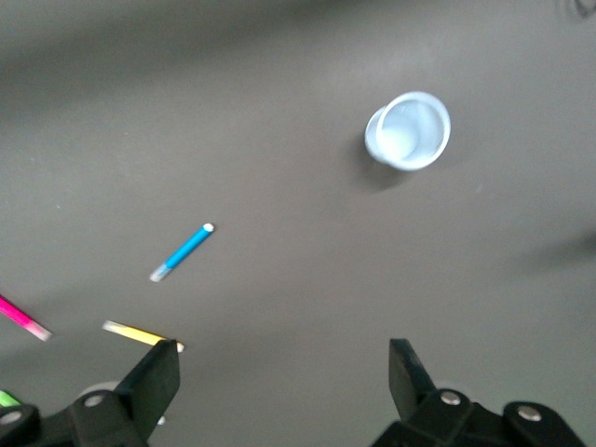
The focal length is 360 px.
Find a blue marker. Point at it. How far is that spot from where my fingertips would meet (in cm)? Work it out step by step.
Where the fingertips would meet: pixel (276, 356), depth ≈ 16.4 cm
Blue marker: pixel (183, 253), depth ≈ 57.2 cm
Ahead = object depth − fingertip depth = 57.2 − 16.4 = 40.8 cm
Right of the fingertips ≈ -17.4 cm
Down from the fingertips ≈ -1.4 cm
Total distance = √(ahead² + right² + down²) = √(40.8² + (-17.4)² + (-1.4)²) = 44.4 cm
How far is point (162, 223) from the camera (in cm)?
57.2
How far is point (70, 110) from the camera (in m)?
0.542
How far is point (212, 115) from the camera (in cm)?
53.9
